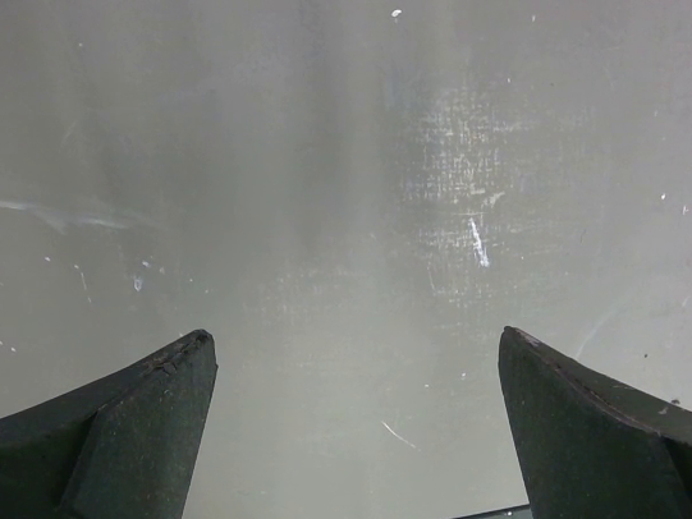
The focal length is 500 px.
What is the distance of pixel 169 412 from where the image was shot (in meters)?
0.112

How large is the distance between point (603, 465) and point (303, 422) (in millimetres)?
205

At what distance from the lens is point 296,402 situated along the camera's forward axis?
26.5cm

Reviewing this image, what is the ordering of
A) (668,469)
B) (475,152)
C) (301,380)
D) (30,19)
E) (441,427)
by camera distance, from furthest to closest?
(441,427), (301,380), (475,152), (30,19), (668,469)

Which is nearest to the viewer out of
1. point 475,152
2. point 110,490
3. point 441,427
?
point 110,490

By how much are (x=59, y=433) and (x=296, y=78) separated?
180 mm

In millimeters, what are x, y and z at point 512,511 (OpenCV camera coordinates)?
(106, 162, 310)

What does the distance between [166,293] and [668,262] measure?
0.881 feet

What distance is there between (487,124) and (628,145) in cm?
7.7

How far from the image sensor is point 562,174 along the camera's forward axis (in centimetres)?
25.0

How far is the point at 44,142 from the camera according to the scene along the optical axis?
8.29 inches

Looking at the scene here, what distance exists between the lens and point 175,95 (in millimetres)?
213

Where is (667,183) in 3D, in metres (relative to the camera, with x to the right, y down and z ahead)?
(0.170, -0.040, 0.261)

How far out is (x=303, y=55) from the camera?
216mm

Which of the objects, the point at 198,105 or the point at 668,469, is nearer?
the point at 668,469

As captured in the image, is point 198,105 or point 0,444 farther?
point 198,105

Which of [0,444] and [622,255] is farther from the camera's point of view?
[622,255]

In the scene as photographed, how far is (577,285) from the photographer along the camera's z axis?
27.0cm

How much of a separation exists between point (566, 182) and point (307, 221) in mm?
132

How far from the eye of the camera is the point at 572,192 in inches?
10.00

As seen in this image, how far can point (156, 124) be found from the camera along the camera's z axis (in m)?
0.215

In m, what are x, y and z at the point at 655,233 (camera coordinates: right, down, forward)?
(0.169, -0.014, 0.268)

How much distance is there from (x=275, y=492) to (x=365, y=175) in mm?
184
